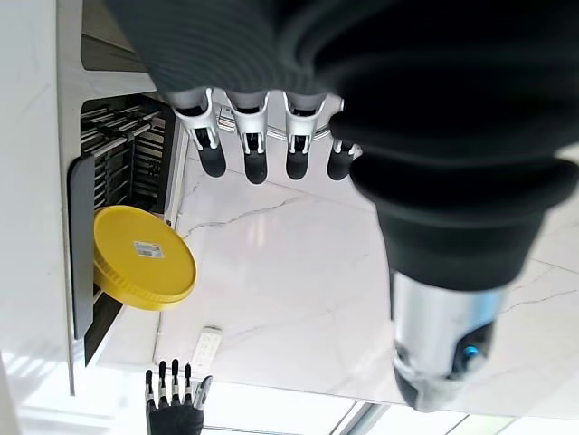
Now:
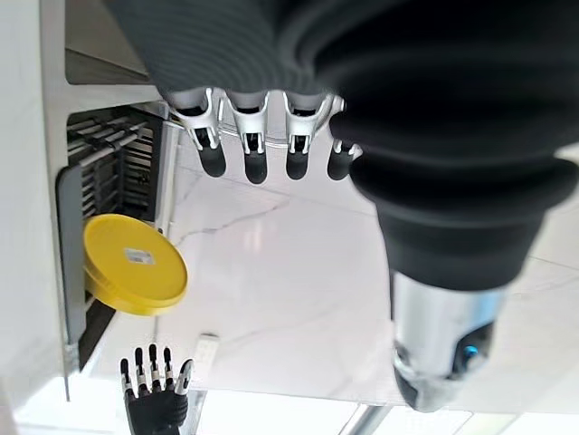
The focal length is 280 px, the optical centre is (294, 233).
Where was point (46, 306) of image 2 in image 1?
[54, 302]
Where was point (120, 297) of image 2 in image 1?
[128, 291]
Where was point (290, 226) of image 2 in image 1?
[299, 222]
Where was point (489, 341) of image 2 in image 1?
on the gripper
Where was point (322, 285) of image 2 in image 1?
[328, 284]
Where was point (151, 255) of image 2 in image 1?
[160, 248]
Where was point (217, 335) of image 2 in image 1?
[220, 329]
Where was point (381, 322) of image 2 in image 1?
[385, 322]
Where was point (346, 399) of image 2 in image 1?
[345, 395]
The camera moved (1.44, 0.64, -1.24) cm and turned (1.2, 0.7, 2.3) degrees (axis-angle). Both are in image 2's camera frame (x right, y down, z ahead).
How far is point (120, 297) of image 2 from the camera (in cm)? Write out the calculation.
Same point in image 1: (128, 291)
Lens distortion: small
Without the rotation = (128, 291) rotated by (-1.2, -0.7, -2.3) degrees = (125, 304)
Parallax in y = 304 − 297 = 7 px, too small to triangulate
Depth ≈ 37.0 cm
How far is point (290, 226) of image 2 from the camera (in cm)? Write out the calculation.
Same point in image 1: (299, 222)
Lens distortion: small
Without the rotation = (299, 222) rotated by (-1.2, -0.7, -2.3) degrees = (295, 228)
Parallax in x = 295 − 290 = 5 px, too small to triangulate
Depth ≈ 81.6 cm
